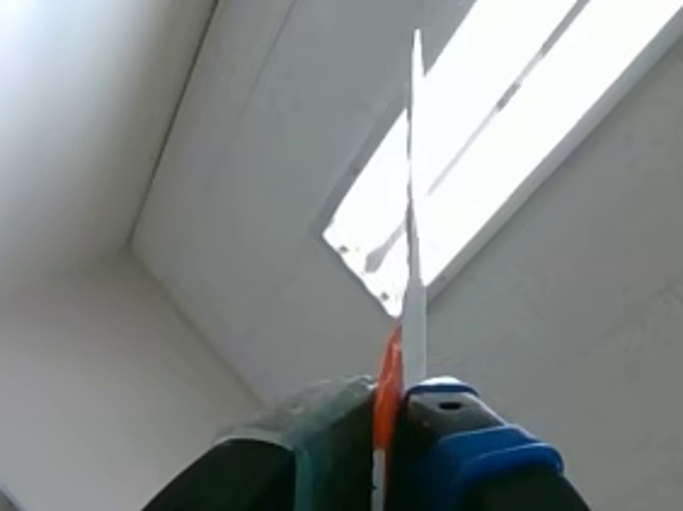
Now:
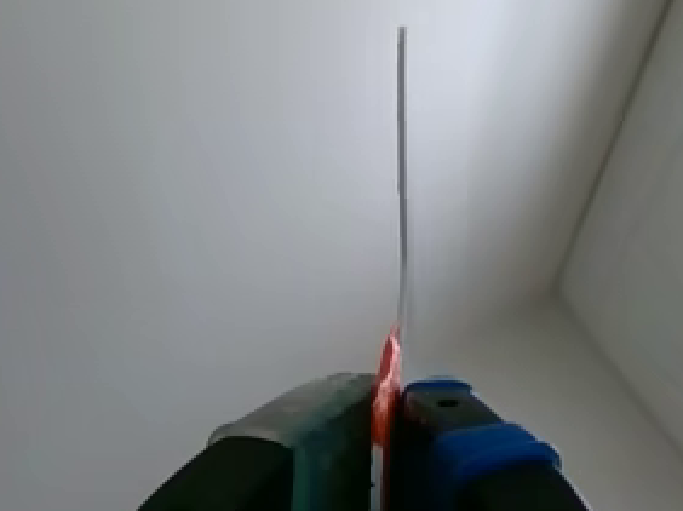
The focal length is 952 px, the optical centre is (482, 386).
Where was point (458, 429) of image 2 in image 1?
on the gripper
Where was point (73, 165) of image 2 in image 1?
out of view
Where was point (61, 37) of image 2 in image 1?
out of view
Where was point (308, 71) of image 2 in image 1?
out of view
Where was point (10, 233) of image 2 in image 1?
out of view
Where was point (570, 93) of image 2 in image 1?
[132, 30]
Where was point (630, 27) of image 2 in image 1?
out of view
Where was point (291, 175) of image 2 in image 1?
out of view
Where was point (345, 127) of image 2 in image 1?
out of view
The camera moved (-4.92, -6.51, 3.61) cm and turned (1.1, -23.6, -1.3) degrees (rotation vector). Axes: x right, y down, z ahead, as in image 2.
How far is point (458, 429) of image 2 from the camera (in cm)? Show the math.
Match in image 1: it moves with the camera, so can't triangulate
Depth by eye ≈ 11.0 cm
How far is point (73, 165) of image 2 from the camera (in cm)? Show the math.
Match in image 1: out of view, so can't triangulate
Depth by eye ≈ 125.7 cm
